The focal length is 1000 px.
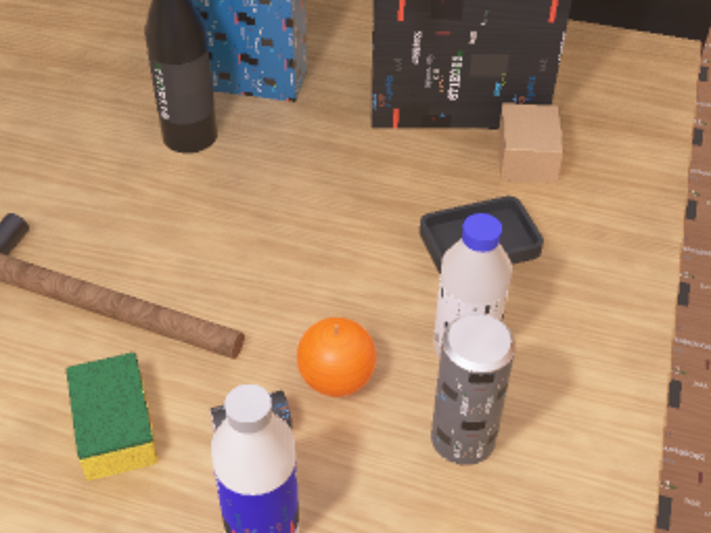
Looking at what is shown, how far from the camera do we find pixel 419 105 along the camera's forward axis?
1.067m

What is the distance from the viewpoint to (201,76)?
1000 mm

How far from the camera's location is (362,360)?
81.7 cm

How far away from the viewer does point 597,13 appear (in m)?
1.273

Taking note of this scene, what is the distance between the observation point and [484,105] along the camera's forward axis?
1.067m

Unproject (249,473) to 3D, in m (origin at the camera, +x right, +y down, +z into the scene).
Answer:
(-0.070, 0.137, 0.664)

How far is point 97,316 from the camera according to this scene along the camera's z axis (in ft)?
2.980

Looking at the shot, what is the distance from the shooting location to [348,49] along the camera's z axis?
3.901ft

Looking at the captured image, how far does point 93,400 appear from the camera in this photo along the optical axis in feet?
2.626

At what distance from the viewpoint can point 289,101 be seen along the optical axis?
1.120 m
